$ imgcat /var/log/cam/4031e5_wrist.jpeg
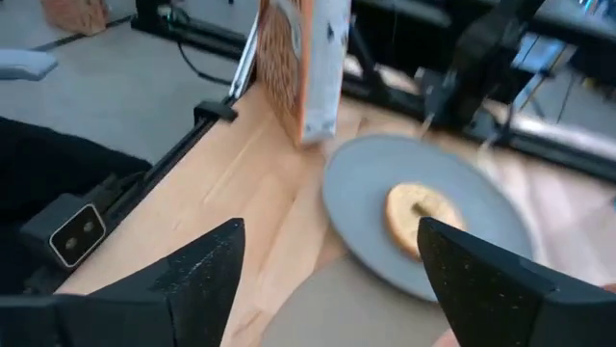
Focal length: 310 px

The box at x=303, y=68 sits 362 millimetres from the camera.
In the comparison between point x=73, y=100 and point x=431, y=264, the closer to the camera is point x=431, y=264.
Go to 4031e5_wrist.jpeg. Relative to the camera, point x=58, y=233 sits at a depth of 238 millimetres.
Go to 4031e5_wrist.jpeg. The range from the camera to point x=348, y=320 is 284 millimetres.
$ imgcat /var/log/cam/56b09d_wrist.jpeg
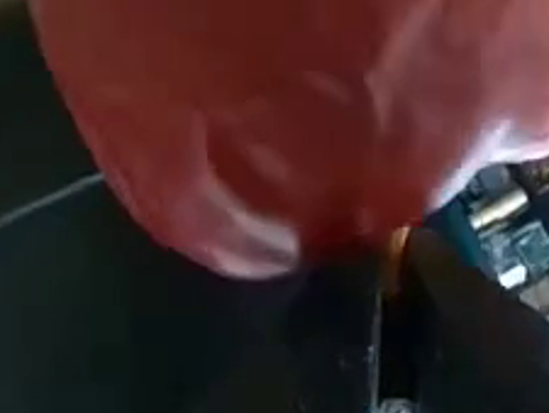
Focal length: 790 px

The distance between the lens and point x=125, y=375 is 196 millimetres.
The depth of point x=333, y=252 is 97 millimetres.
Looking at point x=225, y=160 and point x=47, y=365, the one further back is point x=47, y=365.
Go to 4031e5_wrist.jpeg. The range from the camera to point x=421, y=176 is 443 millimetres.
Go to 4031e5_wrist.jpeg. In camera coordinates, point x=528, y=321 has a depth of 62 millimetres.
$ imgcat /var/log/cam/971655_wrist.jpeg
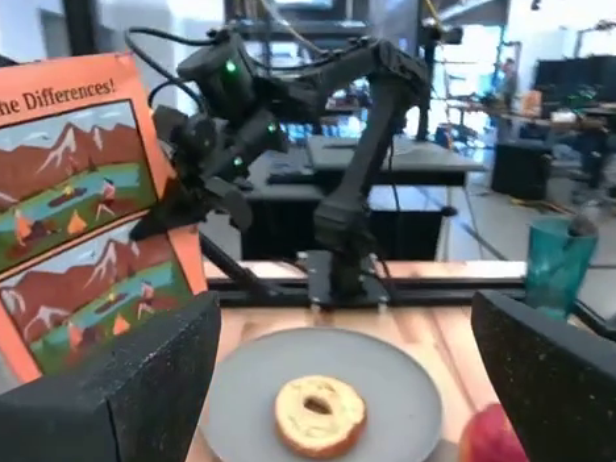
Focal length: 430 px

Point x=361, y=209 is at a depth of 653 millimetres.
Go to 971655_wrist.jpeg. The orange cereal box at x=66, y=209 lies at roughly 347 millimetres from the camera.
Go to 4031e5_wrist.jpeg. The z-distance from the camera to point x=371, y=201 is 391 millimetres.
